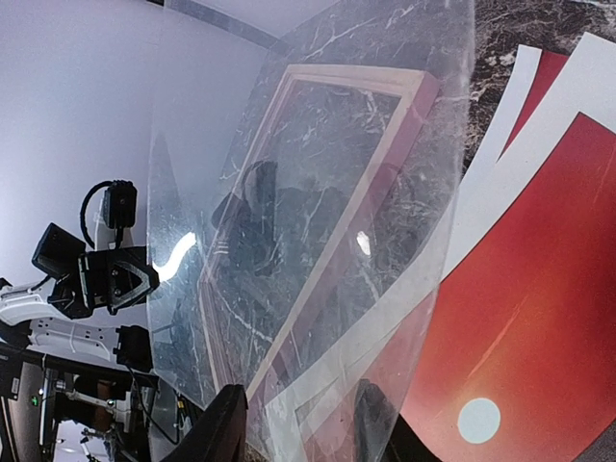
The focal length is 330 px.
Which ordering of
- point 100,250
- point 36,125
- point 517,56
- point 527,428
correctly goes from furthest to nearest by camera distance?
point 36,125
point 100,250
point 517,56
point 527,428

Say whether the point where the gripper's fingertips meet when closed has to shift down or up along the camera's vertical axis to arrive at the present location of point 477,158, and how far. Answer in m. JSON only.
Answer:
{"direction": "up", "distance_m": 0.096}

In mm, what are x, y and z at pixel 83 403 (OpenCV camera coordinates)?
(-1055, 839, 1220)

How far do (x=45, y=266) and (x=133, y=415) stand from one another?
128.1 cm

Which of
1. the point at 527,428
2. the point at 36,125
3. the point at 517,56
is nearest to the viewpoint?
the point at 527,428

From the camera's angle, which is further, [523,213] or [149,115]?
[149,115]

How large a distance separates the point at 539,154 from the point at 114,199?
0.388m

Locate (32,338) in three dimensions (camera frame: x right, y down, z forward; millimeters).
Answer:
(-526, 210, 478)

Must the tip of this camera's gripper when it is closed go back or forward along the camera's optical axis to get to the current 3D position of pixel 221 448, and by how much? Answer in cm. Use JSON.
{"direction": "back", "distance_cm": 2.8}

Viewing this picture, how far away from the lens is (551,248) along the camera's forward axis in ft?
0.417

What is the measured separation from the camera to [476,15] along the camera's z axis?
7.75 inches

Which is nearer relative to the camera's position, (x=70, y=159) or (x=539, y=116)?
(x=539, y=116)

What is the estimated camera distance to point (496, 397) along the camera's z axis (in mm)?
130

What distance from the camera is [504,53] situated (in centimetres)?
17.2

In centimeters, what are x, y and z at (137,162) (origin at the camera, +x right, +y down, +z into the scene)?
(-38.8, -16.6, 71.4)

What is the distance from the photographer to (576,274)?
0.113 metres

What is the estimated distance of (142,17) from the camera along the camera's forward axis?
0.615 meters

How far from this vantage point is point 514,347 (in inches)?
5.17

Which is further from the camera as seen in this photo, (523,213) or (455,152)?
(455,152)

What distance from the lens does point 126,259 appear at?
0.316 meters

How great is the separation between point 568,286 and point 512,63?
146mm

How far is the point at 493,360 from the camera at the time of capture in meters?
0.139

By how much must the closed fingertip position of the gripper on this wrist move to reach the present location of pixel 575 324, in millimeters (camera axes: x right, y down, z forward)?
(123, -10, 14)

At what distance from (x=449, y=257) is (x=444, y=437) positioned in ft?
0.345

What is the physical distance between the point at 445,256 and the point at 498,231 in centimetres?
3.7

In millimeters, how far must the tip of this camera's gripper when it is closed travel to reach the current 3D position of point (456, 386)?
108

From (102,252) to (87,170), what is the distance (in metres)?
0.475
